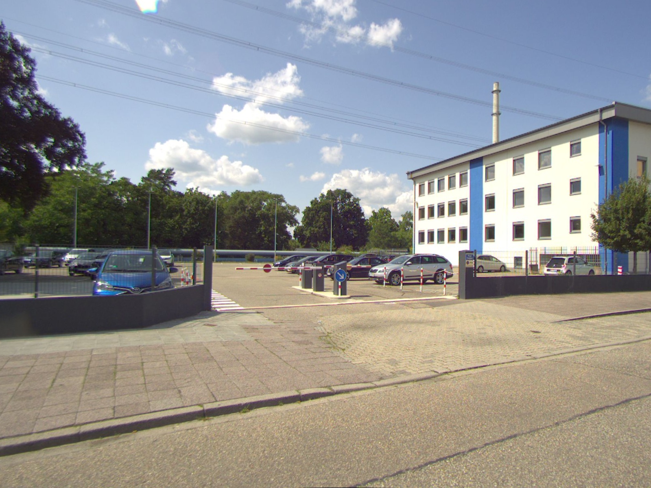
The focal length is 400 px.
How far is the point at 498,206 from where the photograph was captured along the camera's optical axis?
3920 centimetres

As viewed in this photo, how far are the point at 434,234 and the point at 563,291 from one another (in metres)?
34.2

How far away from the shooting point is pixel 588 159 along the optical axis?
30.6m

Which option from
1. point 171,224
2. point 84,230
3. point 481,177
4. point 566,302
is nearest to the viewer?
point 566,302

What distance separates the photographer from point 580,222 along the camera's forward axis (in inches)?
1224

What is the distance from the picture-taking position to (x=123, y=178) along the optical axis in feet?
233

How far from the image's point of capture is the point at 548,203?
111 ft

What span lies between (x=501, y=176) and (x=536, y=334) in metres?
34.6

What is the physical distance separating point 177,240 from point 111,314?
70.1 metres

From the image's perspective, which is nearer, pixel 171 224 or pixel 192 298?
pixel 192 298

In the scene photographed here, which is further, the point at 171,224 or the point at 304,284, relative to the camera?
the point at 171,224

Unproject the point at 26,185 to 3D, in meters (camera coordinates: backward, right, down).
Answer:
(-21.53, -15.38, -2.88)

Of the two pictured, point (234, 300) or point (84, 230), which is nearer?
point (234, 300)

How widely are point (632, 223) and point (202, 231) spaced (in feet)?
221

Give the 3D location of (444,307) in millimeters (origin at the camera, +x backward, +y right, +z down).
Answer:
(-11507, 3491, 1787)

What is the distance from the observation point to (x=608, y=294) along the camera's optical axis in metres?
14.3

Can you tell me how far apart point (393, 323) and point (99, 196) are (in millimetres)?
69677

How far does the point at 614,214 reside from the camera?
2091 centimetres

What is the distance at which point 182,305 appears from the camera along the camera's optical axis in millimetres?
9097

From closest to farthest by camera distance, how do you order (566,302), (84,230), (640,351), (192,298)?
(640,351) → (192,298) → (566,302) → (84,230)

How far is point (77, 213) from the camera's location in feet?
209

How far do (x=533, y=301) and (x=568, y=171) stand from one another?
2523 centimetres

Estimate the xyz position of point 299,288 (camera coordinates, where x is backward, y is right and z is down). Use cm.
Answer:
(-1619, -104, 174)
